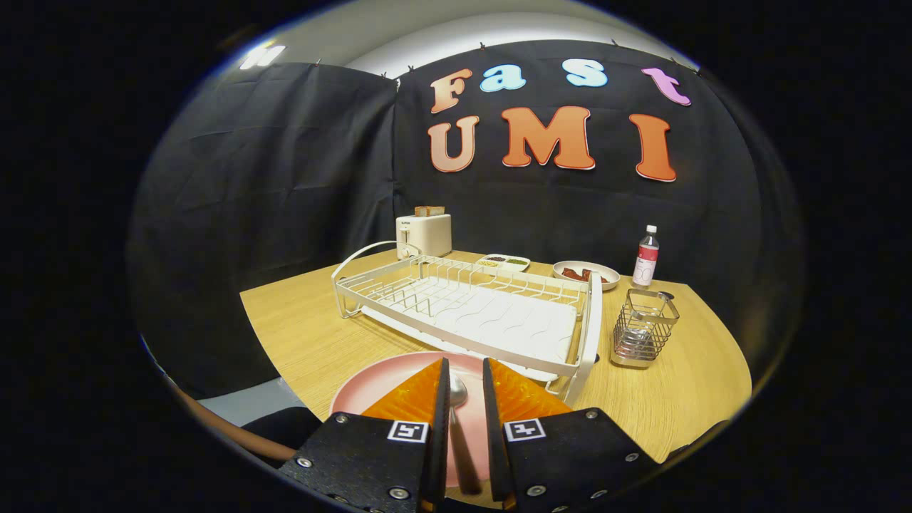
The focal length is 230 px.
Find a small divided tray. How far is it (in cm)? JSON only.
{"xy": [503, 262], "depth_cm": 70.8}
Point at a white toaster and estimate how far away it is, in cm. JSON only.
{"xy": [424, 234], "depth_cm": 68.4}
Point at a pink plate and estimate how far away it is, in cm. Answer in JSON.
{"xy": [370, 388], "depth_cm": 19.8}
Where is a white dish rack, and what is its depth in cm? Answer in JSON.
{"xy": [595, 320], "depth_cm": 17.5}
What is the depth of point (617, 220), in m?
0.646
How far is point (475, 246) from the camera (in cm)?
99.6
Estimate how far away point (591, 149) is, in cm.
62.2
